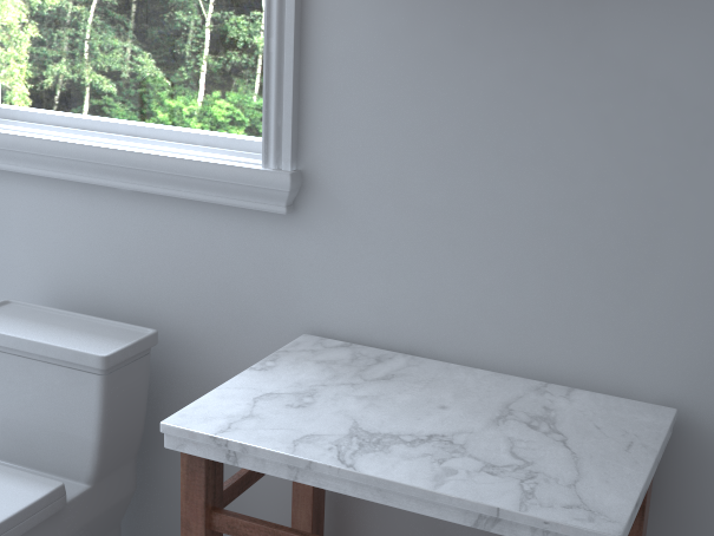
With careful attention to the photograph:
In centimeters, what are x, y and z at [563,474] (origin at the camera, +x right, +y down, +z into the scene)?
(35, 35, 175)

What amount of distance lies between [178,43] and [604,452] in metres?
13.0

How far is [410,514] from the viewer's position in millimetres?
2367

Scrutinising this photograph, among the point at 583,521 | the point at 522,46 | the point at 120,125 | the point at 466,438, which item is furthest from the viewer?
the point at 120,125

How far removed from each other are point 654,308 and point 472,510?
0.61m

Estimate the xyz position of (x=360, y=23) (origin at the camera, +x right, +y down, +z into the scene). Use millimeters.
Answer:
(8, -501, 2135)

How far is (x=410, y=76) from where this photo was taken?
2114 millimetres

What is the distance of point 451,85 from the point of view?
208 centimetres

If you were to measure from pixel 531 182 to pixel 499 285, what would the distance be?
23cm

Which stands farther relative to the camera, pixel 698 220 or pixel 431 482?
pixel 698 220

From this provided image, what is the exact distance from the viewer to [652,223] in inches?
77.6

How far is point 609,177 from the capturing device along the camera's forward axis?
199 cm

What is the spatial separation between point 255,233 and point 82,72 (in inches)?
491

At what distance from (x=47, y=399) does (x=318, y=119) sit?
0.88 metres

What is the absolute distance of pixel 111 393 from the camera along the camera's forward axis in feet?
7.70

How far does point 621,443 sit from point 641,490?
175mm

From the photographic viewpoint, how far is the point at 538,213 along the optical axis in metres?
2.07

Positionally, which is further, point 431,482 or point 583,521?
point 431,482

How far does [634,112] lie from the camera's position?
193 centimetres

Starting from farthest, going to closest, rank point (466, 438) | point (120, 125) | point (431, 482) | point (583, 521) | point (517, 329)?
1. point (120, 125)
2. point (517, 329)
3. point (466, 438)
4. point (431, 482)
5. point (583, 521)

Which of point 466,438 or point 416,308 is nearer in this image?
point 466,438

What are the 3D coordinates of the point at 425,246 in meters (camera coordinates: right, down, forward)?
(0.14, -0.05, 2.19)

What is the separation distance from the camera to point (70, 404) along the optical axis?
237 centimetres
